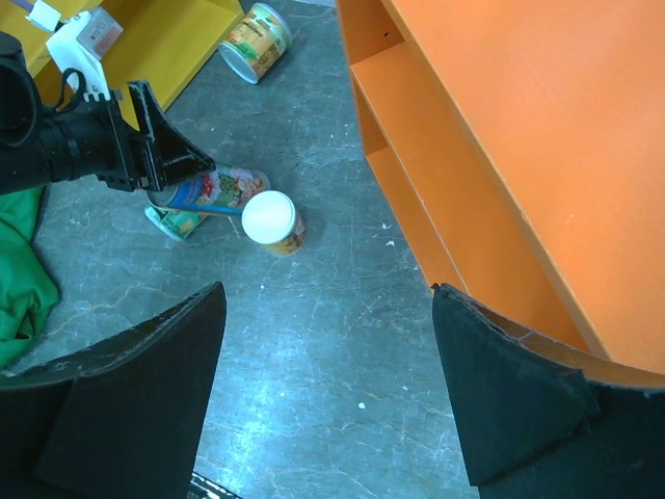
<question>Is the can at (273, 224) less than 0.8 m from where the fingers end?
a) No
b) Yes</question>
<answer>b</answer>
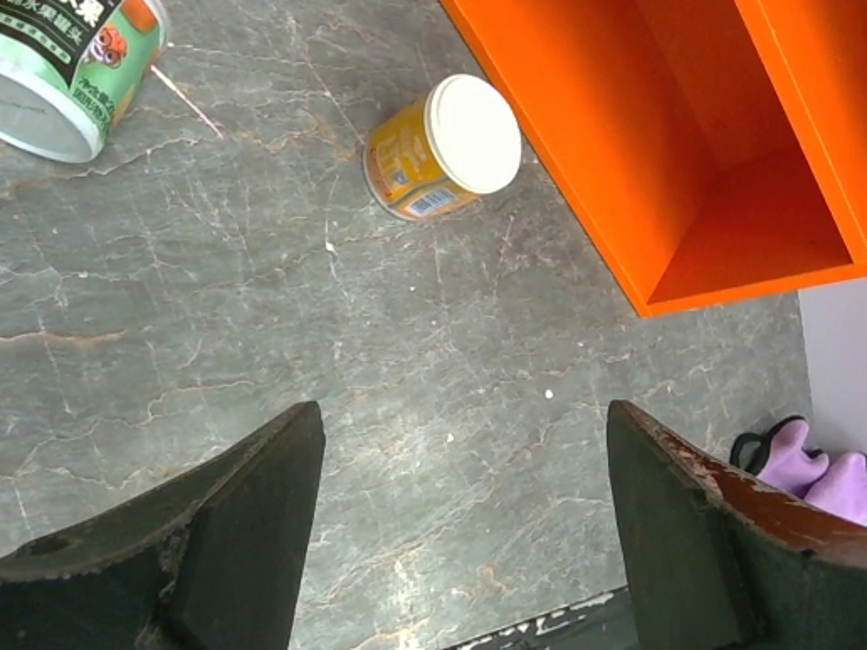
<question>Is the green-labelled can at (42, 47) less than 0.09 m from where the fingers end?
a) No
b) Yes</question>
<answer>a</answer>
